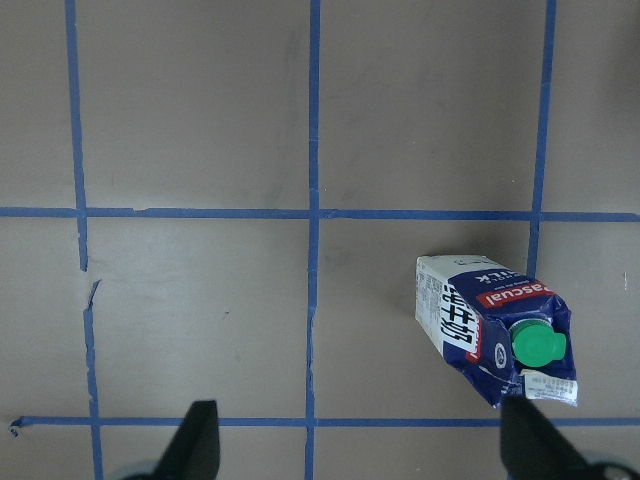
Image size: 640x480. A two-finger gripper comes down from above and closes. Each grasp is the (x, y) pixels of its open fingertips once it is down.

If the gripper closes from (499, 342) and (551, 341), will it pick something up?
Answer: No

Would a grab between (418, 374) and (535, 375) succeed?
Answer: No

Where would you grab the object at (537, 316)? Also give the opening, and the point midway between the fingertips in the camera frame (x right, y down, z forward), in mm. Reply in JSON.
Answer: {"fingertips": [[475, 408], [575, 338]], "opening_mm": 87, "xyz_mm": [146, 97, 336]}

